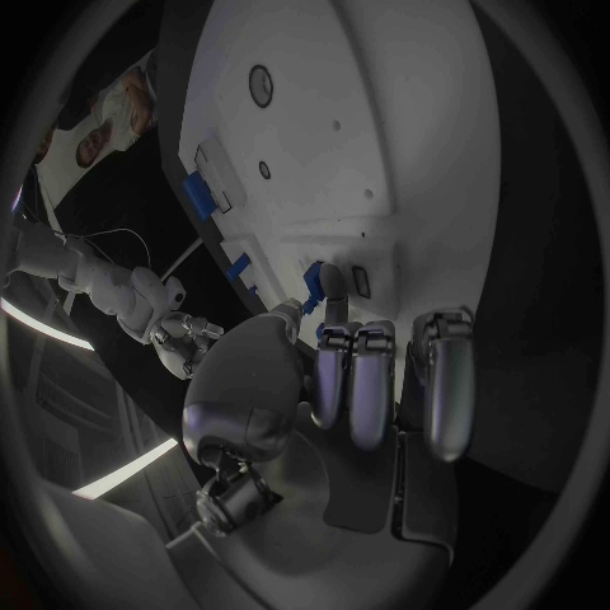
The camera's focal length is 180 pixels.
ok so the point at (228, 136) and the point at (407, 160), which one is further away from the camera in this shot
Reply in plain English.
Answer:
The point at (228, 136) is farther.
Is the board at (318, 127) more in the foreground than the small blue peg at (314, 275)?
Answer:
yes
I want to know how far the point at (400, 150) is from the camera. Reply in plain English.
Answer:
About 6.1 cm from the camera.
